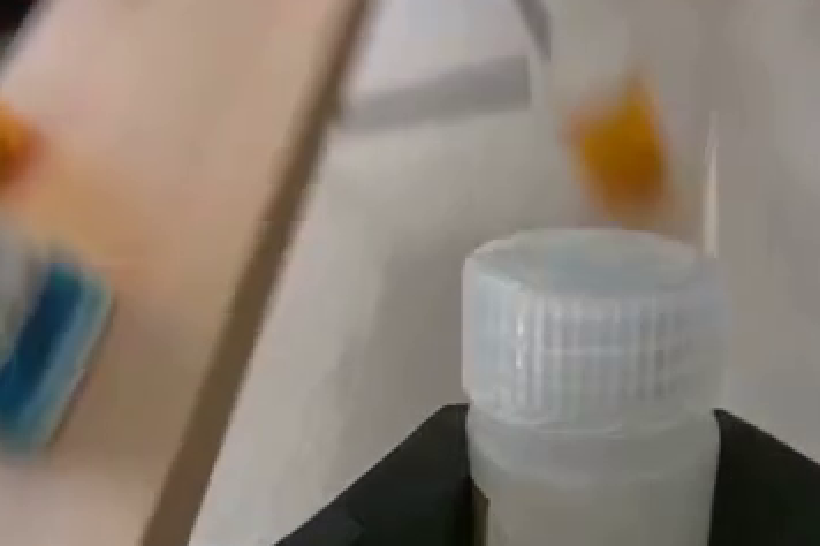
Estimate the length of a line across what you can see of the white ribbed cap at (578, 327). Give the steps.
Physical size ≈ 3.0 cm
Edges: (464, 327), (722, 327)
Size in pixels = 722 − 464 = 258 px
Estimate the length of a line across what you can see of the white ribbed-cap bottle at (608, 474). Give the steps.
Physical size ≈ 2.8 cm
Edges: (473, 474), (712, 474)
Size in pixels = 712 − 473 = 239 px
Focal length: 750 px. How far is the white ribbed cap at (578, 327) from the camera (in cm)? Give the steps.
Distance from the camera = focal length × physical size ÷ size in pixels = 750 × 3.0 ÷ 258 = 8.7 cm
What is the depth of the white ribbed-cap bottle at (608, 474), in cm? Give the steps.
Distance from the camera = focal length × physical size ÷ size in pixels = 750 × 2.8 ÷ 239 = 8.8 cm
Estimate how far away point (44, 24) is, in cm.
32.9
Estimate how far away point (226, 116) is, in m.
0.231
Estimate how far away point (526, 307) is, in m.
0.082
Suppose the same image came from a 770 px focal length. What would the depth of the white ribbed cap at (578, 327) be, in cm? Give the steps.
Distance from the camera = focal length × physical size ÷ size in pixels = 770 × 3.0 ÷ 258 = 9.0 cm
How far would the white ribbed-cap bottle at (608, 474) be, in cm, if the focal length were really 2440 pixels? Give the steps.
Distance from the camera = focal length × physical size ÷ size in pixels = 2440 × 2.8 ÷ 239 = 28.6 cm
